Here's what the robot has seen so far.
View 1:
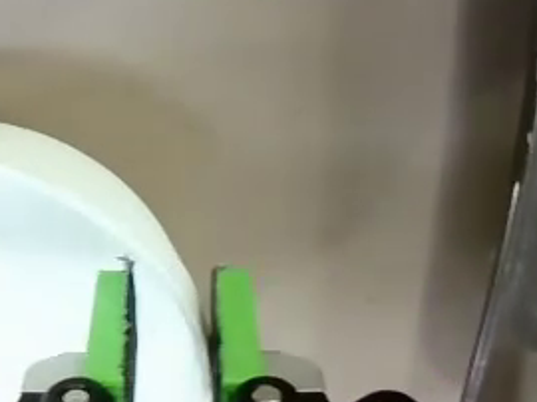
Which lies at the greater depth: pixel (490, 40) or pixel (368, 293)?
pixel (368, 293)
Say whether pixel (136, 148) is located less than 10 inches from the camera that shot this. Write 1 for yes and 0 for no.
1
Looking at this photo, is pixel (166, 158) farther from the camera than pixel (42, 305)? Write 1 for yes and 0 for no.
1
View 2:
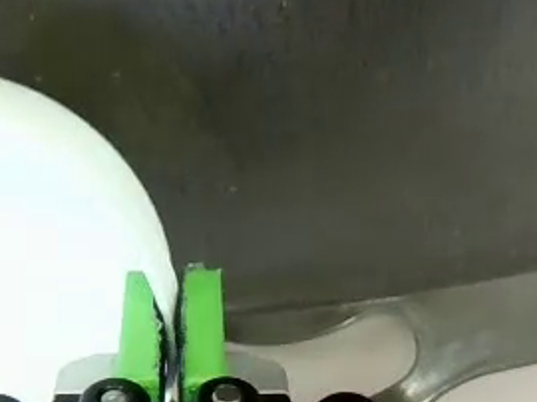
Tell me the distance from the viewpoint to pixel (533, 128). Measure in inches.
8.0 inches
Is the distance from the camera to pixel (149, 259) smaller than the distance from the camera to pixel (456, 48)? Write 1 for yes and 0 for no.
1
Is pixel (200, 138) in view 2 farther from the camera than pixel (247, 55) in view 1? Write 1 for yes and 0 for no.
1
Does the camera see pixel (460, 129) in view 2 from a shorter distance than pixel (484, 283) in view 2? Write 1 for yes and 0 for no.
1
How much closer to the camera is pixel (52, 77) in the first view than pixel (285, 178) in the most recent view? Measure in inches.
1.7 inches
